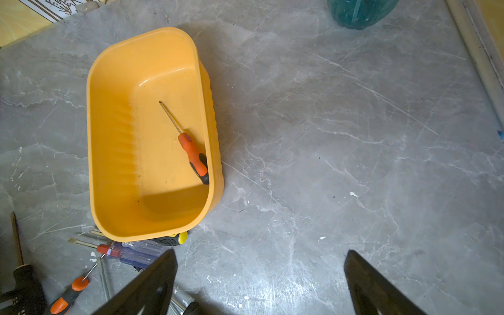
Query: Work out how far the gripper fingertips are from the orange screwdriver near x=197, y=156. Roughly is fine. Tell me briefly.
Result: Looks like 183 millimeters.
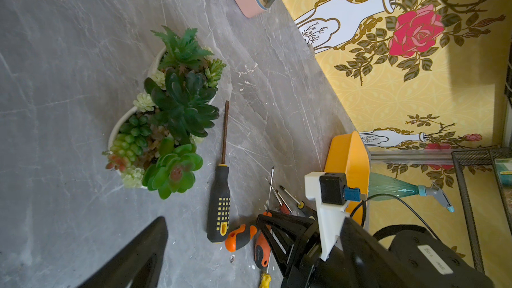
Query: Work out how far the gripper fingertips are from the potted succulent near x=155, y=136. Roughly is fine. Tell me briefly.
Result: Looks like 138 millimeters.
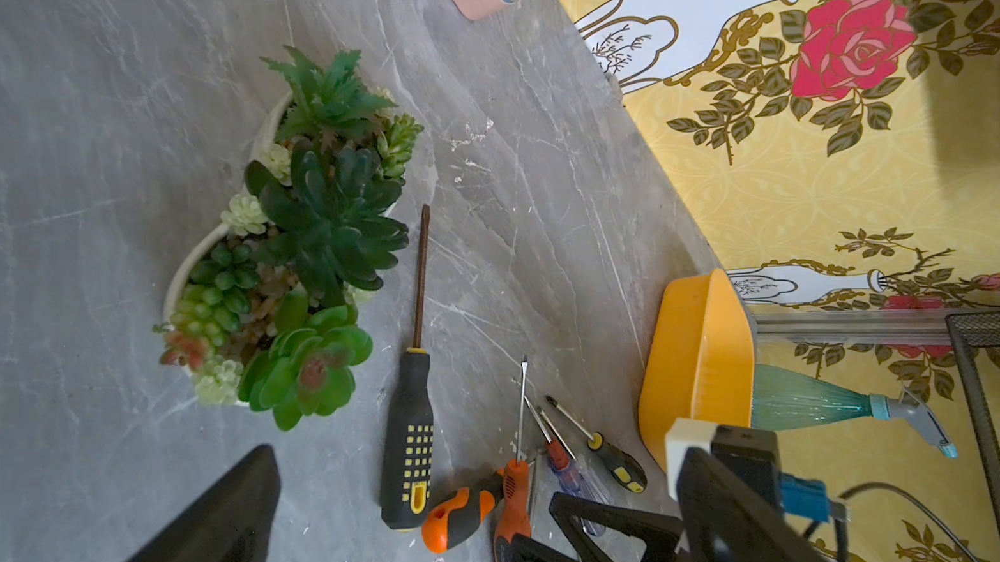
Query: Work out how far the gripper fingertips are from the potted succulent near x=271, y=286. Roughly is fine. Tell me briefly.
Result: Looks like 137 millimeters.
